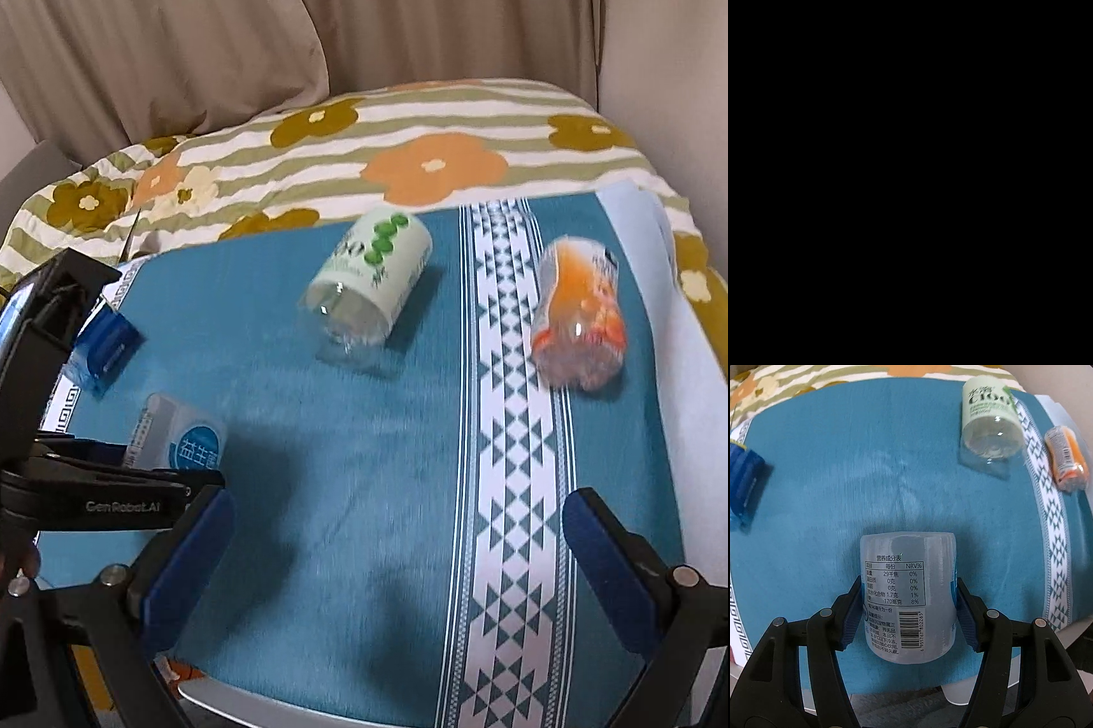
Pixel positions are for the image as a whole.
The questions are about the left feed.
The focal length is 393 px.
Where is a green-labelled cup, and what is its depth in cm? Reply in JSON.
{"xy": [369, 287], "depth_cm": 23.4}
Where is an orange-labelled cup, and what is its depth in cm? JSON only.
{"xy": [580, 323], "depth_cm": 19.7}
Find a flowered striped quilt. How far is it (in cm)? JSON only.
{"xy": [395, 151], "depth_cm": 75.4}
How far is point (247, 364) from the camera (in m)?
0.294
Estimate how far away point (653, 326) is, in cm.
22.5
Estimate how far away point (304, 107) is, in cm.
98.8
